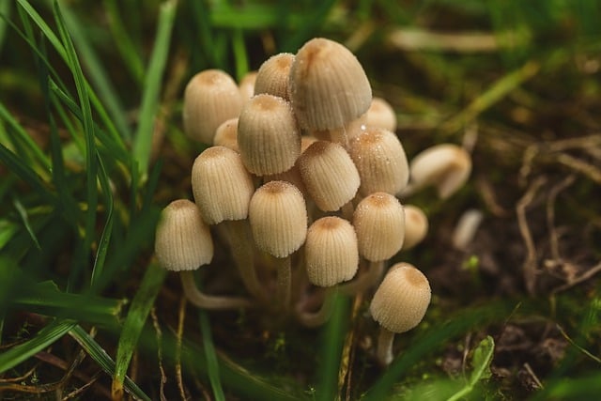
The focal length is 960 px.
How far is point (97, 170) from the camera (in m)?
0.16
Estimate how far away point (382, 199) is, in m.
0.15
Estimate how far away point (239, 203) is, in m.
0.15
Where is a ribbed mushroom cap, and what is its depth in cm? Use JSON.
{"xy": [328, 85], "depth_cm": 14.3}
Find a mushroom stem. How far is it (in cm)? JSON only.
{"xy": [244, 255], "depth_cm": 16.3}
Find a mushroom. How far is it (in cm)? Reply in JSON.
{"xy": [227, 205], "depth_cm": 15.0}
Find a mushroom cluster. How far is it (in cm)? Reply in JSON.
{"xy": [304, 190], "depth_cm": 15.8}
